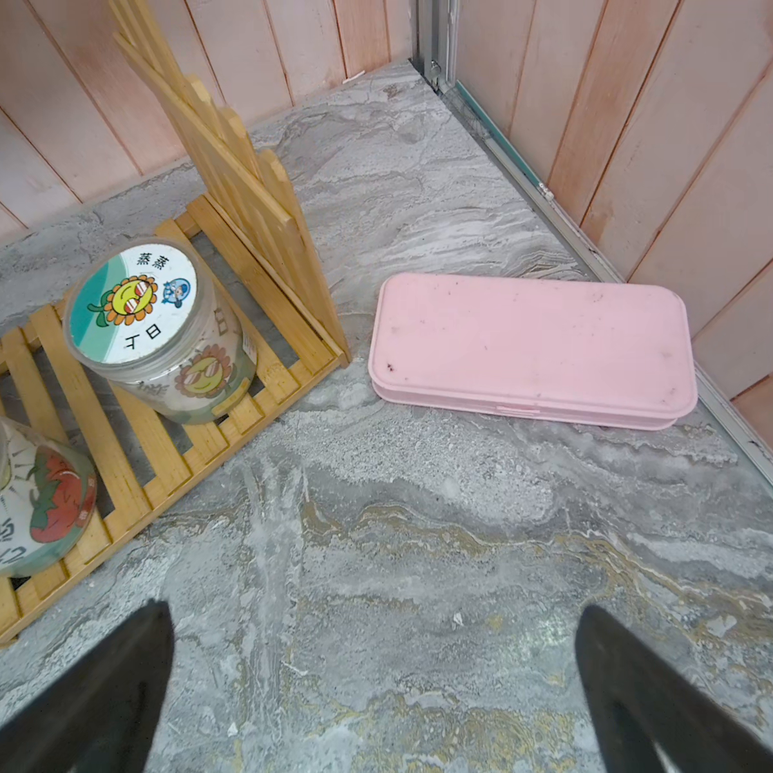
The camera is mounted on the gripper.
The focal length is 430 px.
Tell me the gap between the fingertips and the pink case located at x=529, y=348.
A: 0.228 m B: 0.397 m
A
